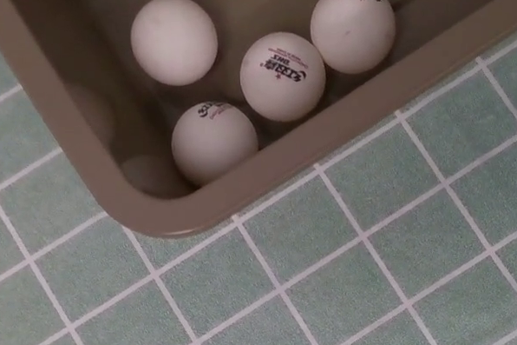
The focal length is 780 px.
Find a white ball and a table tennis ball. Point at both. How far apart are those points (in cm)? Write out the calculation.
White ball: at (174, 43), depth ≈ 35.8 cm
Table tennis ball: at (352, 15), depth ≈ 35.1 cm
Difference in the image plane ≈ 8.2 cm
Depth difference = 35.8 - 35.1 = 0.7 cm
Straight-line distance = √(difference in the image plane² + depth difference²) = √(8.2² + 0.7²) = 8.2 cm
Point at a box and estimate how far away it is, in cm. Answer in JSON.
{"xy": [55, 6], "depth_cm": 35.9}
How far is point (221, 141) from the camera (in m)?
0.35
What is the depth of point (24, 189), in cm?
39.0
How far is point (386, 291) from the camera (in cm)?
37.6
